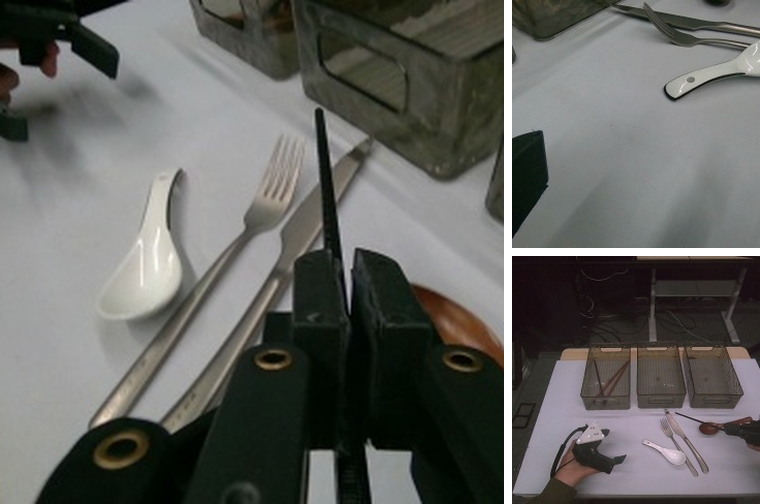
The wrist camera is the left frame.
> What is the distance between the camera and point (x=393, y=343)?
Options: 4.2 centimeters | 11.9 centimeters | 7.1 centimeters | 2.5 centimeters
7.1 centimeters
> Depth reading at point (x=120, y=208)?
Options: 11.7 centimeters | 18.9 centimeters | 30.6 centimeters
30.6 centimeters
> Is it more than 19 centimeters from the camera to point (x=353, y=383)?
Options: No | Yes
No
